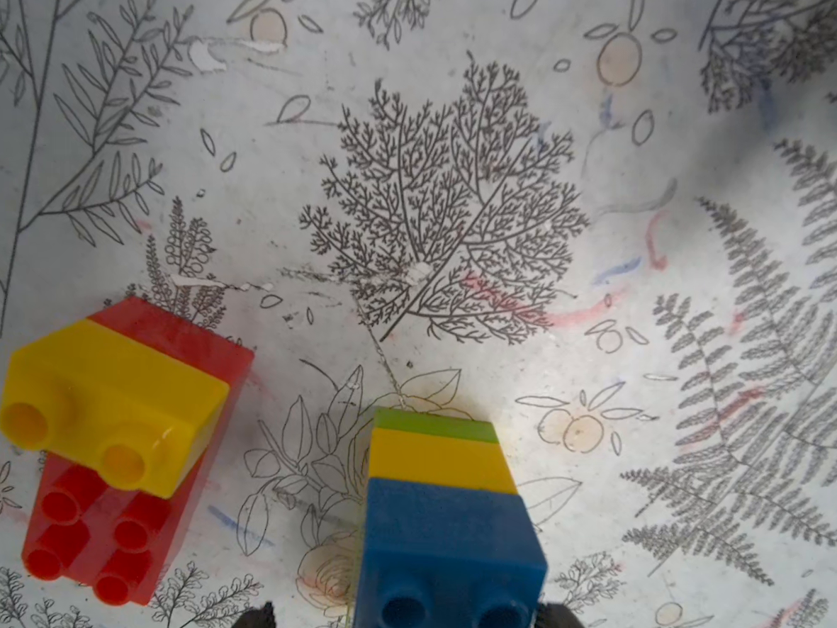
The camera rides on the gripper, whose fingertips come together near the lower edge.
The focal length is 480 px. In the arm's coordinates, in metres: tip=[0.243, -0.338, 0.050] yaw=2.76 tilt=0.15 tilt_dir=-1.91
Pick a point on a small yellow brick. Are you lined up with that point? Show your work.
Small yellow brick: pixel (438, 463)
Going straight down, the gripper lands at: (398, 627)
Error right in the image: about 0.009 m
Error up in the image: about 0.024 m
Image right, in the arm's axes = (cos(yaw), sin(yaw)) = (cos(2.76), sin(2.76)) = (-0.928, 0.372)
Image up, in the arm's axes = (-sin(yaw), cos(yaw)) = (-0.372, -0.928)
Move = error right * image right + error up * image up = 0.009 * (-0.928, 0.372) + 0.024 * (-0.372, -0.928) = (-0.017, -0.019) m
Goal = tip + move = (0.243, -0.338) + (-0.017, -0.019) = (0.226, -0.357) m
Length of the move = sqrt((-0.017)^2 + (-0.019)^2) = 0.025 m
Lined up (within 0.02 m)? 0.025 >= 0.02, so no
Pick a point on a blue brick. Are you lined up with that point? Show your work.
Blue brick: pixel (446, 589)
Going straight down, the gripper lands at: (398, 627)
Error right in the image: about 0.008 m
Error up in the image: about 0.017 m
Image right, in the arm's axes = (cos(yaw), sin(yaw)) = (cos(2.76), sin(2.76)) = (-0.928, 0.372)
Image up, in the arm's axes = (-sin(yaw), cos(yaw)) = (-0.372, -0.928)
Move = error right * image right + error up * image up = 0.008 * (-0.928, 0.372) + 0.017 * (-0.372, -0.928) = (-0.014, -0.013) m
Goal = tip + move = (0.243, -0.338) + (-0.014, -0.013) = (0.229, -0.351) m
Length of the move = sqrt((-0.014)^2 + (-0.013)^2) = 0.019 m
Lined up (within 0.02 m)? 0.019 < 0.02, so yes
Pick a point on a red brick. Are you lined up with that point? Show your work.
Red brick: pixel (107, 539)
Going straight down, the gripper lands at: (398, 627)
Error right in the image: about -0.069 m
Error up in the image: about 0.005 m
Image right, in the arm's axes = (cos(yaw), sin(yaw)) = (cos(2.76), sin(2.76)) = (-0.928, 0.372)
Image up, in the arm's axes = (-sin(yaw), cos(yaw)) = (-0.372, -0.928)
Move = error right * image right + error up * image up = -0.069 * (-0.928, 0.372) + 0.005 * (-0.372, -0.928) = (0.062, -0.030) m
Goal = tip + move = (0.243, -0.338) + (0.062, -0.030) = (0.305, -0.368) m
Length of the move = sqrt(0.062^2 + (-0.030)^2) = 0.069 m
Lined up (within 0.02 m)? 0.069 >= 0.02, so no
